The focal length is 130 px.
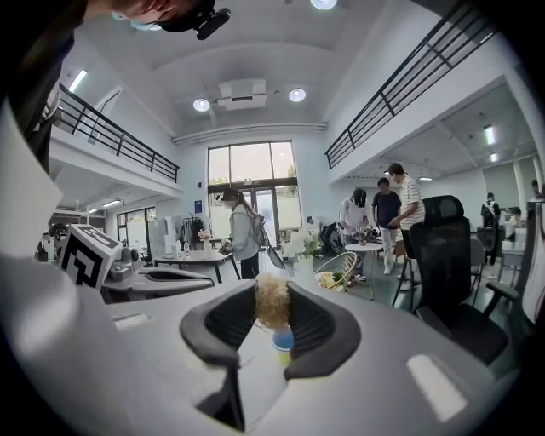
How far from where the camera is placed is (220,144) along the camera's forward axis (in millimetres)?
4672

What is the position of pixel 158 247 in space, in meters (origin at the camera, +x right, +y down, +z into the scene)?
(-4.218, 1.068, 3.736)

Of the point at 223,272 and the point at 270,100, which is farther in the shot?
the point at 270,100

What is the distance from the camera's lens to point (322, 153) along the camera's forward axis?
15.718 feet

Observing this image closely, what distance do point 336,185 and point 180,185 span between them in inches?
239.19

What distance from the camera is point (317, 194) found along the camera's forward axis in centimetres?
469.1

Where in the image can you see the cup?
[282,341]

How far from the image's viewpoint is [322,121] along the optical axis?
14.298 feet

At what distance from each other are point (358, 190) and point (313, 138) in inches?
172.76

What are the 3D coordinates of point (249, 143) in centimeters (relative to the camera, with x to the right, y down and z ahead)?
(-100.0, -315.4, 492.2)

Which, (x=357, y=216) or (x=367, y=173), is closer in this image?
(x=357, y=216)

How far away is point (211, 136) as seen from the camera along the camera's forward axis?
14.026 ft

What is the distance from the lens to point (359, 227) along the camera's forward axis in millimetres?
1845

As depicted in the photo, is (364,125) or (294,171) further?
(294,171)

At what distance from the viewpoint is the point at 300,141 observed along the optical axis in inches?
190.41

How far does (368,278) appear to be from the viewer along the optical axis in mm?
1745

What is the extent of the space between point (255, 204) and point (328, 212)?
2761 millimetres

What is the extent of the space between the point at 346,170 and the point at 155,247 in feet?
23.380
